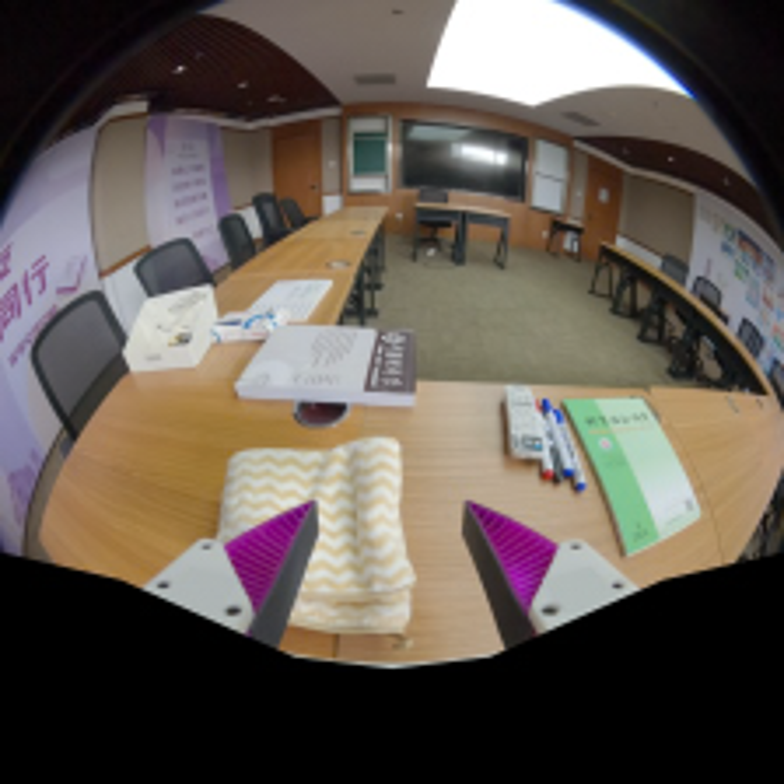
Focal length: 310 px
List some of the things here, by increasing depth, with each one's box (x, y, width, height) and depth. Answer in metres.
1. yellow striped cloth: [217, 438, 199, 196]; 0.222 m
2. thick white book: [234, 326, 182, 80]; 0.491 m
3. white box: [122, 284, 95, 87]; 0.516 m
4. thick white book: [248, 280, 84, 42]; 0.751 m
5. black mesh chair: [136, 238, 78, 60]; 1.161 m
6. black mesh chair: [217, 214, 39, 56]; 1.515 m
7. black mesh chair: [252, 192, 38, 56]; 2.117 m
8. black mesh chair: [280, 200, 35, 31]; 2.687 m
9. wooden desk: [413, 203, 98, 67]; 3.264 m
10. black mesh chair: [416, 189, 42, 59]; 3.949 m
11. large black screen: [402, 119, 126, 81]; 4.011 m

